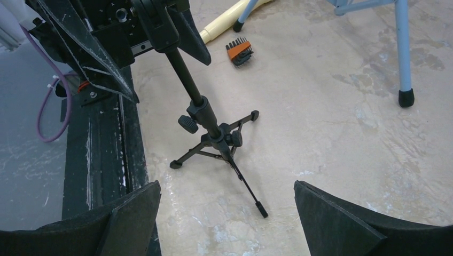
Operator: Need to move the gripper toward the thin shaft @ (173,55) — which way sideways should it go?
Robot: left
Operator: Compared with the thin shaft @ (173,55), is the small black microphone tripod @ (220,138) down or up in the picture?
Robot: down
